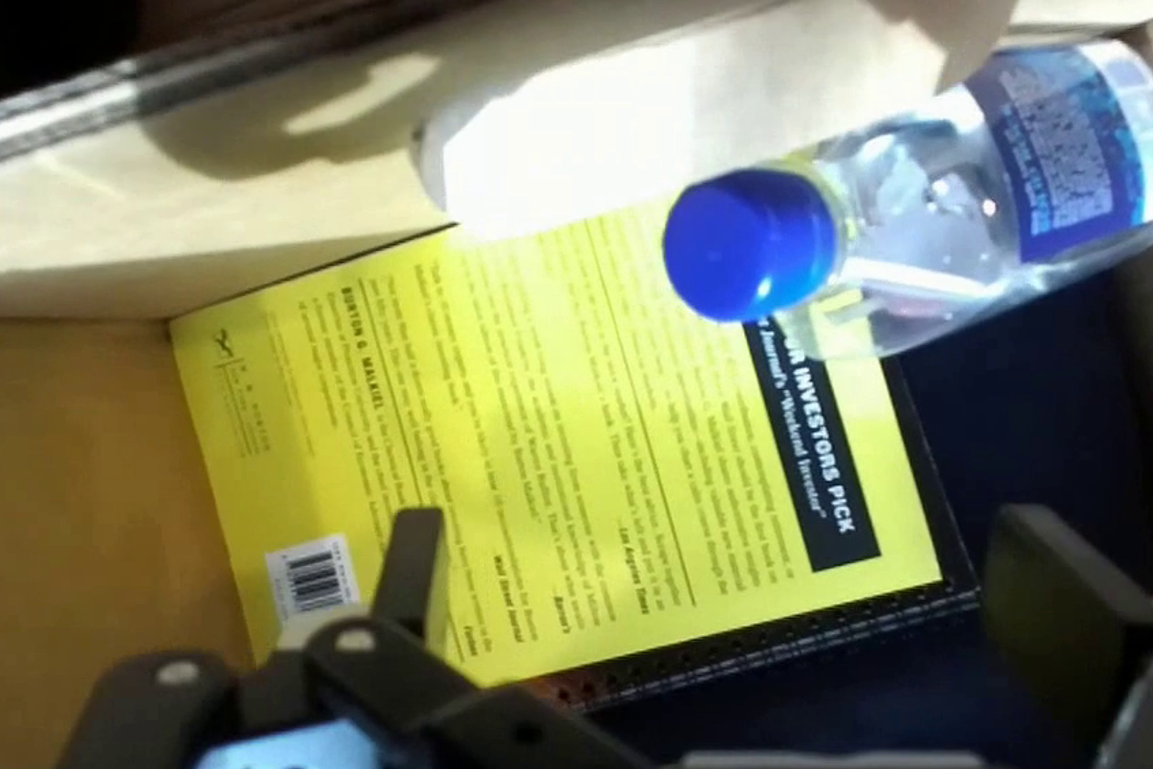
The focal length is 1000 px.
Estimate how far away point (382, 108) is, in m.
0.139
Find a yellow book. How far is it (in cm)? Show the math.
Position in the image: (658, 465)
Edge pixels: (220, 518), (878, 364)
Size in the image = √((878 - 220)² + (518 - 364)²) = 676 px
Physical size ≈ 20.6 cm
Distance from the camera = focal length × physical size / size in the image = 1000 × 20.6 / 676 = 30.5 cm
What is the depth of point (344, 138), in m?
0.150
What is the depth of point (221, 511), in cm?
31.9
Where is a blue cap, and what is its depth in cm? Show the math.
Position in the image: (750, 240)
Edge pixels: (668, 273), (832, 214)
Size in the image = √((832 - 668)² + (273 - 214)²) = 174 px
Physical size ≈ 3.3 cm
Distance from the camera = focal length × physical size / size in the image = 1000 × 3.3 / 174 = 19.0 cm
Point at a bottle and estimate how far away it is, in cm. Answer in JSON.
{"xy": [877, 240], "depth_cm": 20.3}
